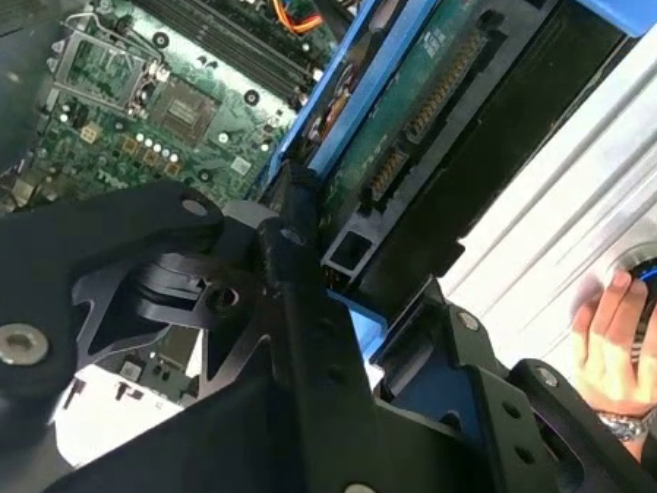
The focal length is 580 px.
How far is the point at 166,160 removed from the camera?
0.454 meters

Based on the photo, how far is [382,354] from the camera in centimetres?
13.2

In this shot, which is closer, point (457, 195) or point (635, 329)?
point (457, 195)

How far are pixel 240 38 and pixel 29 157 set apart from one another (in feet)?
0.659

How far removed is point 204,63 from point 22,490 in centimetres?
39.2

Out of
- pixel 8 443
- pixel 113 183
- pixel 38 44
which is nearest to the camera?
pixel 8 443

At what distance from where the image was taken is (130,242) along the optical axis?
9.1 cm

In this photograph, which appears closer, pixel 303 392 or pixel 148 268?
pixel 303 392

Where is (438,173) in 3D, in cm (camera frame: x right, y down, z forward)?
(2.3, -1.5, 12.1)

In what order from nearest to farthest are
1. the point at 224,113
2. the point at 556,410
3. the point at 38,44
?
the point at 556,410 < the point at 38,44 < the point at 224,113

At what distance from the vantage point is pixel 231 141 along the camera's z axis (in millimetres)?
446

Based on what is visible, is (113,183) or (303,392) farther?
(113,183)

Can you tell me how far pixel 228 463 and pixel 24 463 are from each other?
23 mm

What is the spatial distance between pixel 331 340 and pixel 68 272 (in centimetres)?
3.9

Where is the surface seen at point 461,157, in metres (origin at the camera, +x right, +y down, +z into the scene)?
(0.027, -0.018, 0.120)

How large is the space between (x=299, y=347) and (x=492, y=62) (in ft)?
0.220

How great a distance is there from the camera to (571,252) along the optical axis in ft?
1.661

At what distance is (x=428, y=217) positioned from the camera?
0.412 ft

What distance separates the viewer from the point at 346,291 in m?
0.131

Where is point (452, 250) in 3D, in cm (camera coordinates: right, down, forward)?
(2.7, 0.1, 12.9)

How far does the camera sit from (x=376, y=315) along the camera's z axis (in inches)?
5.20

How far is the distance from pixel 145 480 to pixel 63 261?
34 millimetres

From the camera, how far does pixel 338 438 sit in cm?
7.0
